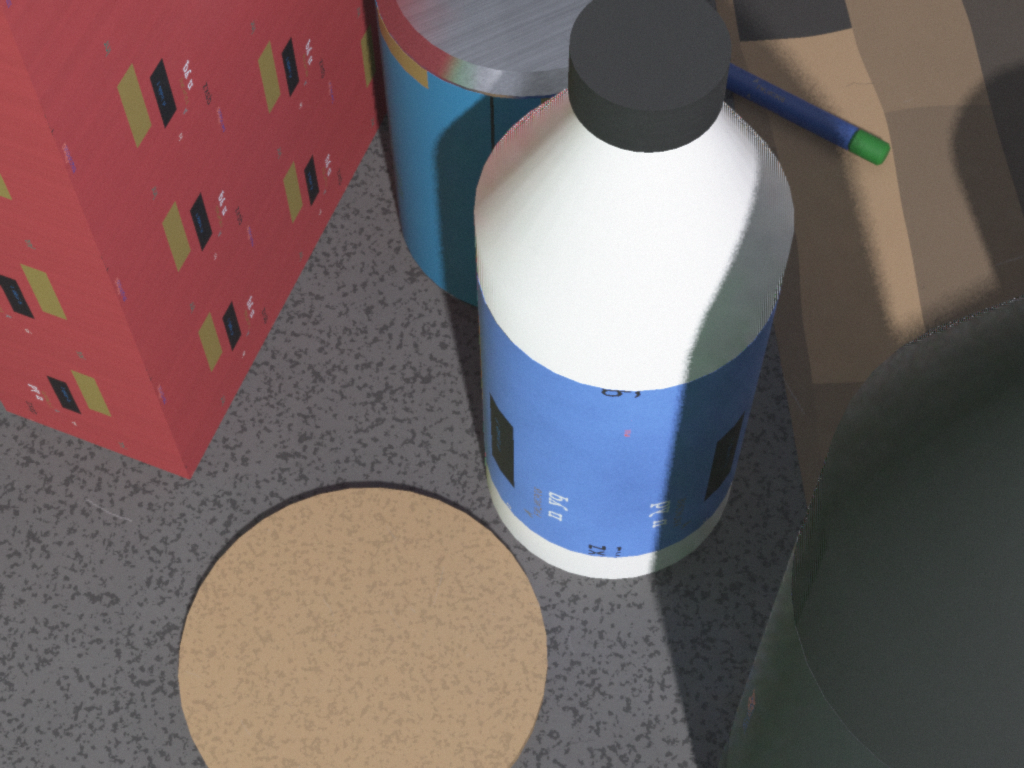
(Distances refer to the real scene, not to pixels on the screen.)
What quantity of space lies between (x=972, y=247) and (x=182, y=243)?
9.23 inches

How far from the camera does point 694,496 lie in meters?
0.434

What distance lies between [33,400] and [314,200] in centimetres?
9.6

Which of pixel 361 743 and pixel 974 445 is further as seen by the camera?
pixel 361 743

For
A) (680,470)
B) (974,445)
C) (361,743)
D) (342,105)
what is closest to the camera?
(974,445)

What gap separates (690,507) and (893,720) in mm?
166

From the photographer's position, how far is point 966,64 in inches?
21.54

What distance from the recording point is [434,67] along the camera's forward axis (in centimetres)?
41.4

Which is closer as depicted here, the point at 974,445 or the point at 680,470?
the point at 974,445

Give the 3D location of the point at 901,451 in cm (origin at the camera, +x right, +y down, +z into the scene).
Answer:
(5.7, 1.0, 25.6)

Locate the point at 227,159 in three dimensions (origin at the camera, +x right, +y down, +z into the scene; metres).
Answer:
(-0.070, -0.055, 0.430)

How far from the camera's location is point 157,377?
1.423 ft

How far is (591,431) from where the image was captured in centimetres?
39.2

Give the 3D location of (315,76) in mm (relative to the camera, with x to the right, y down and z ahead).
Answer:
(-52, -82, 469)

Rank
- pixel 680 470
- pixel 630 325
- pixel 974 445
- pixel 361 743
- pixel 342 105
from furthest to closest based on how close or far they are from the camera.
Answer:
1. pixel 342 105
2. pixel 361 743
3. pixel 680 470
4. pixel 630 325
5. pixel 974 445

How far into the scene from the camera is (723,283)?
354 mm

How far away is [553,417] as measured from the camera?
1.290 feet

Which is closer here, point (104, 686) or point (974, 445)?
point (974, 445)

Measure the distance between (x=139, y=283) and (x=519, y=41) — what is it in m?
0.105

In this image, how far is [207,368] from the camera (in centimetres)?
46.5

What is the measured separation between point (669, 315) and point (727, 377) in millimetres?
35

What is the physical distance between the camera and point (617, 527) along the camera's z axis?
0.437 metres

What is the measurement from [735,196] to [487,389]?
0.096 metres
